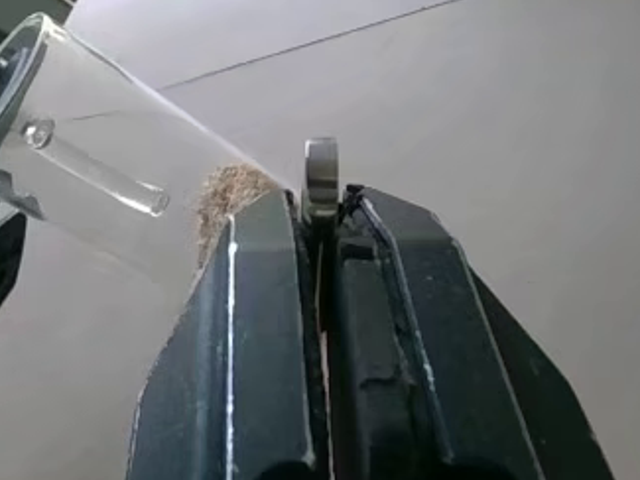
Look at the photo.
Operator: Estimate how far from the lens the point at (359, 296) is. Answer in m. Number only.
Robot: 0.074
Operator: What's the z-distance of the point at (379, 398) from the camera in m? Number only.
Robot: 0.064
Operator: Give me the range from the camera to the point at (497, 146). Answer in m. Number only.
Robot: 0.252
